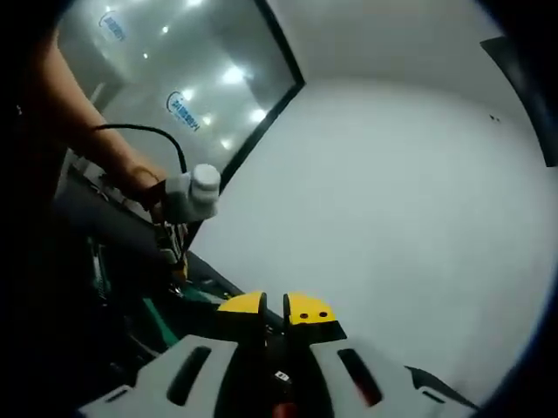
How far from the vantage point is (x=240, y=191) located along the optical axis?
37.39 inches

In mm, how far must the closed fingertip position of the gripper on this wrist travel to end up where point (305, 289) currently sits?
522

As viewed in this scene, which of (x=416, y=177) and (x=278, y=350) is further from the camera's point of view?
(x=416, y=177)

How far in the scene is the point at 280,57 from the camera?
1067mm

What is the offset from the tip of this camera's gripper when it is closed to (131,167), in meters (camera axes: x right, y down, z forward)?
(-0.196, -0.107, 0.048)

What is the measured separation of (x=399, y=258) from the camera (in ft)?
1.647

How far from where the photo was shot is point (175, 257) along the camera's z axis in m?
0.226

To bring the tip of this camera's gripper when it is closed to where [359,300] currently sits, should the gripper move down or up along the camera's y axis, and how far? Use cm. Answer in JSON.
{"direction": "down", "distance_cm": 24.3}

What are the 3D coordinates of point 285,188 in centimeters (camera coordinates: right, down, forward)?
(3.7, -9.1, 83.7)

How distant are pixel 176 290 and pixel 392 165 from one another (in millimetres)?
844

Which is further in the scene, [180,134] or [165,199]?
[180,134]

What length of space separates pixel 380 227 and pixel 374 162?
0.307 meters

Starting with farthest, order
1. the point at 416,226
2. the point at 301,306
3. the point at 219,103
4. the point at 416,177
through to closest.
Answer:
the point at 219,103 → the point at 416,177 → the point at 416,226 → the point at 301,306

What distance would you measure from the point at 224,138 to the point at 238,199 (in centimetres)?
37.1

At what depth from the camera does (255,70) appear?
0.946 m

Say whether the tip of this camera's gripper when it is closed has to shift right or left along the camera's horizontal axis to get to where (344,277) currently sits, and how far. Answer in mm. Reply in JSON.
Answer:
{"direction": "right", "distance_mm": 214}

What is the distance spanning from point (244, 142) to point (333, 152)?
56.0cm

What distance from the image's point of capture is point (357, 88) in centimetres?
103.4

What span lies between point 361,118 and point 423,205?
1.966 feet

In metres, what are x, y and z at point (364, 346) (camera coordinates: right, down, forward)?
(0.274, 0.436, 0.413)

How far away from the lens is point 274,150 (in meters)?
1.008

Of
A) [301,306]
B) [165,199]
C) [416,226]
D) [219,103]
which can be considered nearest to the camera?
[301,306]

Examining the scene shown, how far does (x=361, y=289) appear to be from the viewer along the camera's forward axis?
513 millimetres

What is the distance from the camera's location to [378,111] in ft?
2.782

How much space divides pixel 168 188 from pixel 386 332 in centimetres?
66.3

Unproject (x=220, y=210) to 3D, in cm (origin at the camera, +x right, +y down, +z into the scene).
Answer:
(-30.2, 0.9, 94.1)

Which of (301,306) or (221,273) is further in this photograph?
(221,273)
